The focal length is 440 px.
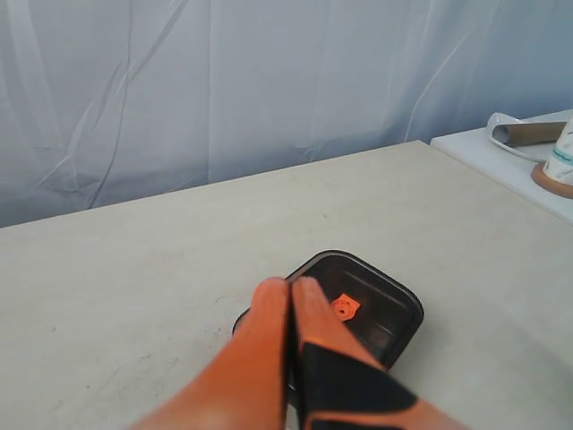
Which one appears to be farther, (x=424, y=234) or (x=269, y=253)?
(x=424, y=234)

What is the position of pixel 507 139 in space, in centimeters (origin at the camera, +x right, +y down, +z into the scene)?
(57.9, -14.5, 116.1)

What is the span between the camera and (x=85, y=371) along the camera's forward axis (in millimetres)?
495

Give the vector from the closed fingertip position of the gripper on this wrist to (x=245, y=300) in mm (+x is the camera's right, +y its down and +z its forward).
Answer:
(-56, 114, 490)

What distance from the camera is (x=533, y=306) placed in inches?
26.40

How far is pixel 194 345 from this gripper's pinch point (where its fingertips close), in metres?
0.459

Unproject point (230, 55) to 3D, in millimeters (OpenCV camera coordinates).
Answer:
(-97, -245, 780)

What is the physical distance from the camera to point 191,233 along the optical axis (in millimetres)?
716

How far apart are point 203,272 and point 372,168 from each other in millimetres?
490

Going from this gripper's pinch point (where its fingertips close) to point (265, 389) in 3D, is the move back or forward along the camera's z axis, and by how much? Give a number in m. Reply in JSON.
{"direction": "back", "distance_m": 0.051}

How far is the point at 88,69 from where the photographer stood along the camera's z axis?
0.675 meters

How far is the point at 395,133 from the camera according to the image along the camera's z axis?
3.765ft

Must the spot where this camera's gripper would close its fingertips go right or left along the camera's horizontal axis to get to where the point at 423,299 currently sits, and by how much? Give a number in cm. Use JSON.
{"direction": "right", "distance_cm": 20.1}

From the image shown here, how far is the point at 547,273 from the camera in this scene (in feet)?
2.434

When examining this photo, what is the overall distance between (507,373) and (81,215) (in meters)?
0.658

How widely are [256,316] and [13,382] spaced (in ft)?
1.654

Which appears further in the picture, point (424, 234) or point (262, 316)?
point (424, 234)

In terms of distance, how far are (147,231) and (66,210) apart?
18.4 centimetres

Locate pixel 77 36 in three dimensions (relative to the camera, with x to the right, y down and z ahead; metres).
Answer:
(-0.300, -0.228, 0.642)

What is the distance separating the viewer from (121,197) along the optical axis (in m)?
0.826

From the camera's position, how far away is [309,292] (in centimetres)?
10.6

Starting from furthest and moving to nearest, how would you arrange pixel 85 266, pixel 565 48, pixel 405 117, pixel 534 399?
pixel 565 48, pixel 405 117, pixel 85 266, pixel 534 399

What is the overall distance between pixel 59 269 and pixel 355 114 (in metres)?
0.696

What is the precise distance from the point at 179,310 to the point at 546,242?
26.22 inches

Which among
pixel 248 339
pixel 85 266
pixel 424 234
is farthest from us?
pixel 424 234

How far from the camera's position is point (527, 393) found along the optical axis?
54.0cm

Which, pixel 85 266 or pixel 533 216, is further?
pixel 533 216
